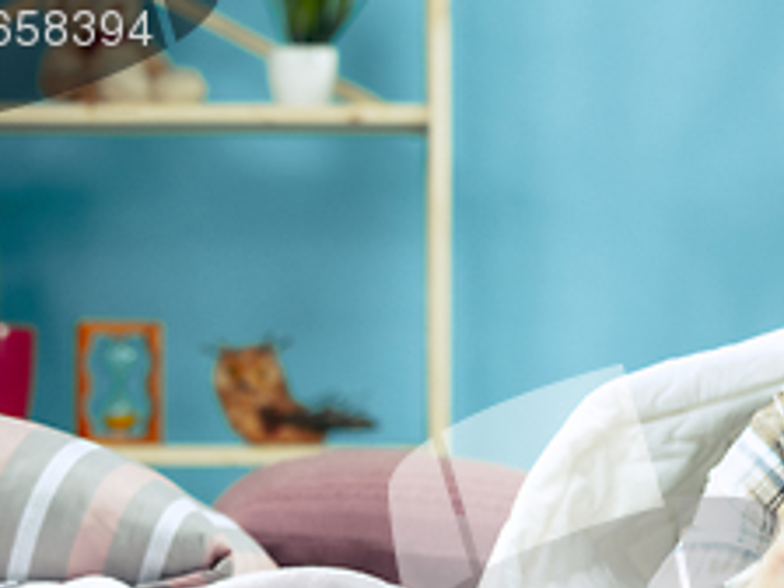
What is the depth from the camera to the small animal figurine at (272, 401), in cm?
449.3
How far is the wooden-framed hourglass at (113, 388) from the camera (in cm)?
459.6
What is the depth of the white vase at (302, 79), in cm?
440.5
